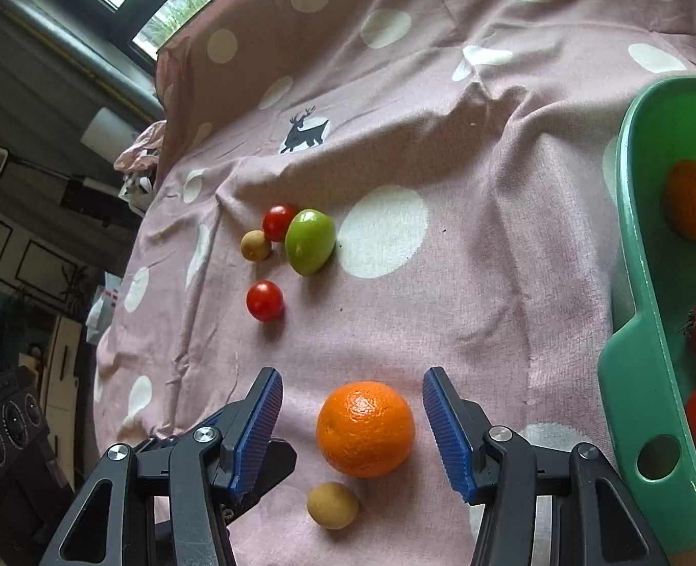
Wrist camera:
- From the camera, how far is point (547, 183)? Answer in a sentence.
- From the lens, point (547, 183) is about 0.130 m away.
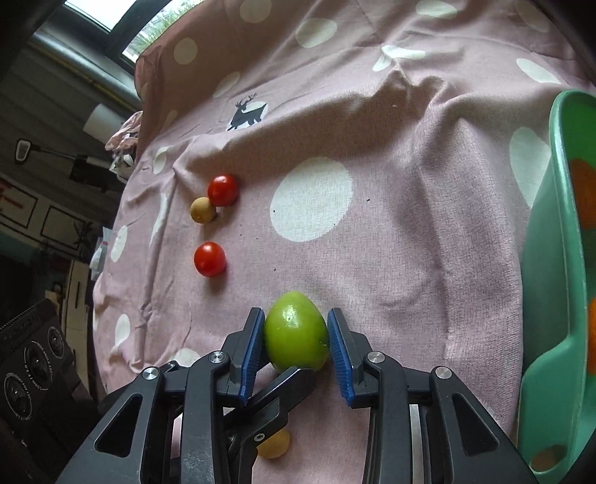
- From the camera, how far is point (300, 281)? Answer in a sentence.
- From the lens, point (300, 281) is about 0.151 m away.
